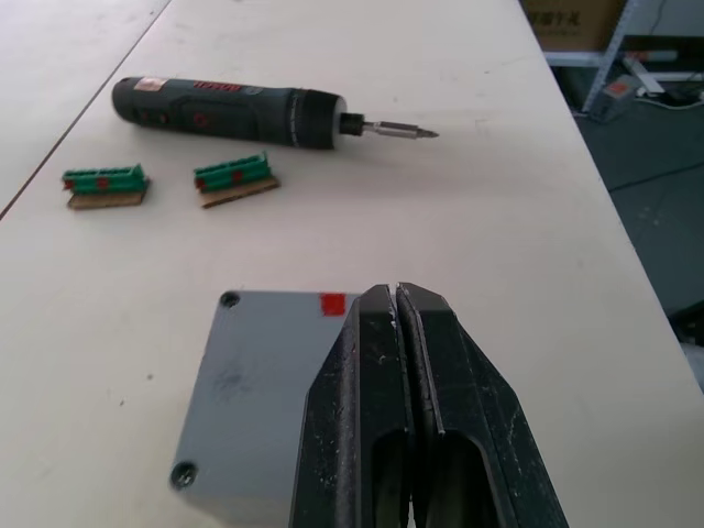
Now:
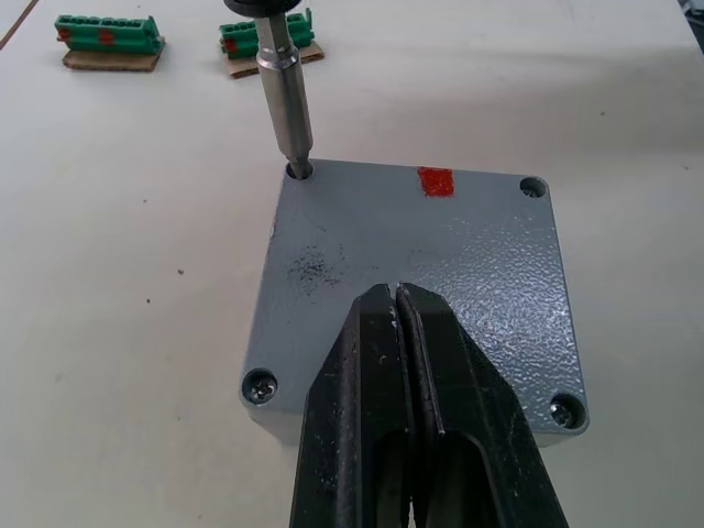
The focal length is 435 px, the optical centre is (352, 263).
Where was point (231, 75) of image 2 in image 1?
[202, 206]
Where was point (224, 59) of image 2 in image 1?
[197, 193]
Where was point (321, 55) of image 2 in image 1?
[277, 185]
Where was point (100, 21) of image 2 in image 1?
[97, 171]
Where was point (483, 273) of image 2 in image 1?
hidden
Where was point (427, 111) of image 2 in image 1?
[361, 228]
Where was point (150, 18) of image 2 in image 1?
[138, 164]
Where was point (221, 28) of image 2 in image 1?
[194, 170]
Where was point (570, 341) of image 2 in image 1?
hidden
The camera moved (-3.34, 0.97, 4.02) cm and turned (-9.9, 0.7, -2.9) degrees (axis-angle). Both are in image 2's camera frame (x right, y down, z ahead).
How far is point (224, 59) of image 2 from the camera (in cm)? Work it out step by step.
Same point in image 1: (197, 193)
Lens distortion: small
Without the rotation = (197, 193) rotated by (9.9, -0.7, 2.9) degrees = (190, 104)
Parallax in y = 104 - 59 = 45 px
Pixels from centre = 104 - 263 = -159 px
Depth = (focal length * move down - pixels from centre * move ahead) / parallax = (435 * 0.97 - (-159) * 4.02) / 45 = (421.95 - (-639.18)) / 45 = 1061.13 / 45 = 23.6 cm
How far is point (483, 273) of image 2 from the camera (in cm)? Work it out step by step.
Same point in image 1: hidden, so can't triangulate
Depth: about 11.0 cm
